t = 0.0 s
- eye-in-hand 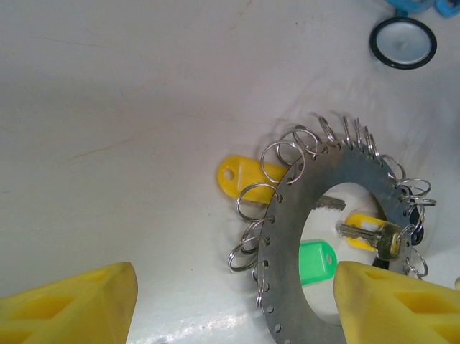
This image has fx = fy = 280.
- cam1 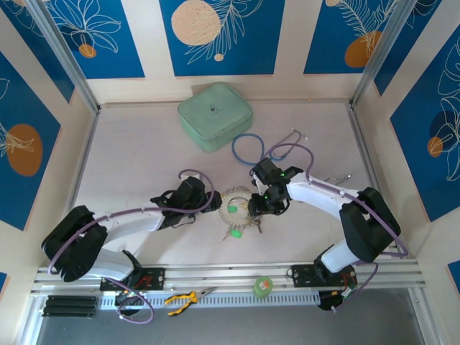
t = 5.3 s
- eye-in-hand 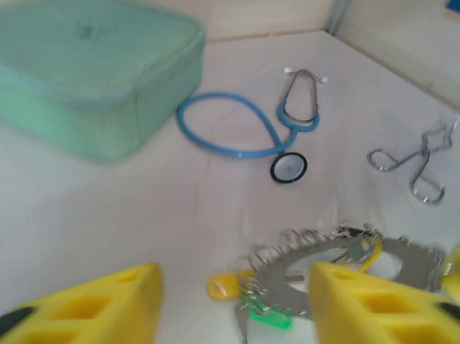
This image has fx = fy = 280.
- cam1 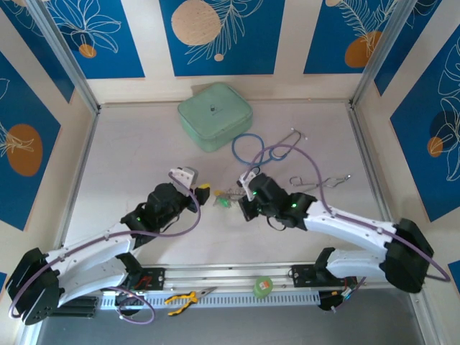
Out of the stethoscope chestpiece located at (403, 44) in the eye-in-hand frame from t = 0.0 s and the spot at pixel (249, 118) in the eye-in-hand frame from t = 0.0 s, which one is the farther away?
the stethoscope chestpiece located at (403, 44) in the eye-in-hand frame from t = 0.0 s
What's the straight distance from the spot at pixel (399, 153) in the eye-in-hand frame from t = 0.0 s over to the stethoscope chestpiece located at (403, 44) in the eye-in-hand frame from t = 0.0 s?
8.4cm
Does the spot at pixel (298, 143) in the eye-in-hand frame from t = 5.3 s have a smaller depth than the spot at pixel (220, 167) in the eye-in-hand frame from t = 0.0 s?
no
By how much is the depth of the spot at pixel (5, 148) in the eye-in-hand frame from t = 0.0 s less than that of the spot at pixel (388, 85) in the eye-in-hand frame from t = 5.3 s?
46.9cm
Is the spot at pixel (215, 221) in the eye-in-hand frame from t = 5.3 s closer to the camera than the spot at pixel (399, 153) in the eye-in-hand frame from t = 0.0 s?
no
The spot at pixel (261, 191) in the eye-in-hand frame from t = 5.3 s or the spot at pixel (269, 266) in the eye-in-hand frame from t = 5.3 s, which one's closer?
the spot at pixel (269, 266) in the eye-in-hand frame from t = 5.3 s
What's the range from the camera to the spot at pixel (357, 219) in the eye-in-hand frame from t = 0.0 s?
18.6cm
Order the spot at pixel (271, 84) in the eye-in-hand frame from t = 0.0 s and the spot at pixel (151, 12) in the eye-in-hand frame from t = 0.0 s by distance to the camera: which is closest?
the spot at pixel (151, 12) in the eye-in-hand frame from t = 0.0 s
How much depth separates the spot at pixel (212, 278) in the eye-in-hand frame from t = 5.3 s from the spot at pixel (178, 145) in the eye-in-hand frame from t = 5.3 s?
11.1cm
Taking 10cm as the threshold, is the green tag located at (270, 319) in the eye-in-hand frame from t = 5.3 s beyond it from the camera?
yes
